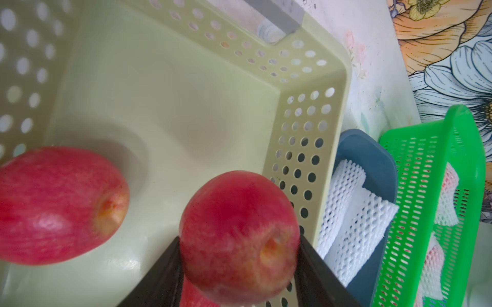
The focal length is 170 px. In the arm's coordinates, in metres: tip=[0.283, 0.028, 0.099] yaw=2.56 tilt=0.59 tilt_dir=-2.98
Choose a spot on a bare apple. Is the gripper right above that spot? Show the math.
Bare apple: at (239, 212)
Going straight down, the gripper lands at: (241, 245)
Offset right in the picture ≈ -0.010 m
Offset up in the picture ≈ 0.027 m
Picture right, in the arm's axes = (cos(yaw), sin(yaw)) = (cos(2.56), sin(2.56)) = (-0.836, 0.549)
Picture up, in the arm's axes = (-sin(yaw), cos(yaw)) = (-0.549, -0.836)
Move = offset right × picture right + offset up × picture up = -0.010 × (-0.836, 0.549) + 0.027 × (-0.549, -0.836) = (-0.006, -0.028) m
Goal = tip + move = (0.283, 0.028) + (-0.006, -0.028) = (0.277, 0.000) m
Distance to move = √((-0.006)² + (-0.028)²) = 0.029 m
Lined up (within 0.02 m)? 0.029 ≥ 0.02, so no
